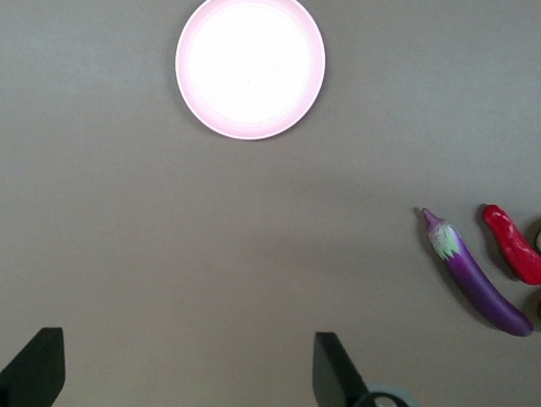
[request] Hey, how would you shift the plate near (250, 53) so it ends up where the eggplant near (471, 281) is? Use the camera's left/right, up/down and forward/back.
[reply] 31.9 cm right; 31.6 cm down; 2.4 cm forward
[request] In this gripper camera view, is the plate near (250, 53) too wide to fit between fingers that open to 40 cm? Return a boolean.
[reply] false
